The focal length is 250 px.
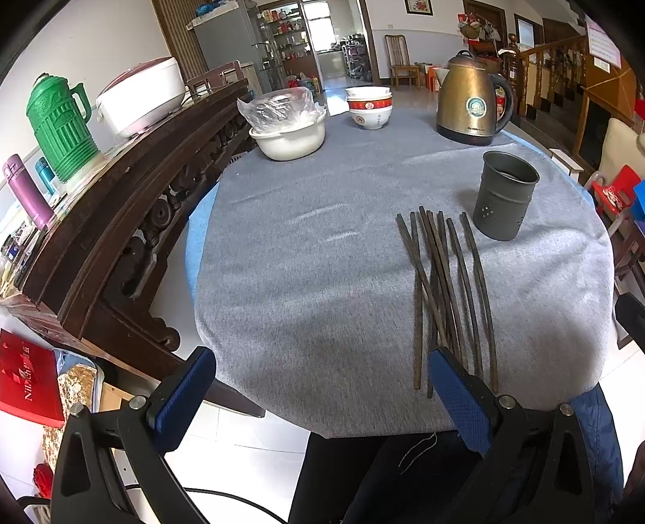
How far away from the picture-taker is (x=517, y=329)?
0.20m

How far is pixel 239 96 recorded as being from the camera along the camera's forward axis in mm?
723

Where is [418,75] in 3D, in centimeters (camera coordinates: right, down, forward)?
(161.5, -320.2, 315.2)

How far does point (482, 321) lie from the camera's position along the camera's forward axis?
0.22m

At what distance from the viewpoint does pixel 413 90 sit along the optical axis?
10.418ft

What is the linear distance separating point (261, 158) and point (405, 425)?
0.61 m

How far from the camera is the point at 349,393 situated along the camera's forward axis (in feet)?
0.65

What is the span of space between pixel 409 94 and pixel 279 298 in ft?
12.96

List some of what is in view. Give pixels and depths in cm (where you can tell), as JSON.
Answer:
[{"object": "rice cooker", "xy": [143, 95]}, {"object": "dark carved sideboard", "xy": [117, 209], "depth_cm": 29.2}, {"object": "green thermos", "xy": [62, 127]}]

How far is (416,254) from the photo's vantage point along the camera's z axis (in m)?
0.29

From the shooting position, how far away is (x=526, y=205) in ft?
0.77

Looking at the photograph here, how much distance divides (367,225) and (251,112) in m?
0.36

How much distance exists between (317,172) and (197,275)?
295mm

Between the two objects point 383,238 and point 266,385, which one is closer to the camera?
point 266,385

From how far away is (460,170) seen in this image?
1.322 feet

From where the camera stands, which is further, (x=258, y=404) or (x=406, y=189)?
(x=406, y=189)

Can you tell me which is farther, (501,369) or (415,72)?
(415,72)

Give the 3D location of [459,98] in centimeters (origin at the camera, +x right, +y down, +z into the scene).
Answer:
(30.4, -37.1, 41.0)
